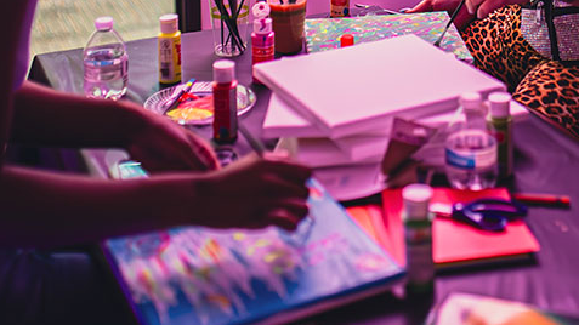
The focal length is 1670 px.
The rhinestone belt bag is at a depth of 2.58 meters.
The distance of the rhinestone belt bag at (573, 32) from the paint bottle at (418, 240) is about 0.80 meters.
Checking the spot at (433, 163) against the spot at (265, 203), the farther from the camera turns out to be the spot at (433, 163).
The scene depth at the paint bottle at (418, 240) is 1.82 meters.
The range from the camera to the spot at (71, 216) is 1.77 meters.
In camera coordinates, the spot at (302, 126) has a depth of 2.11 meters.
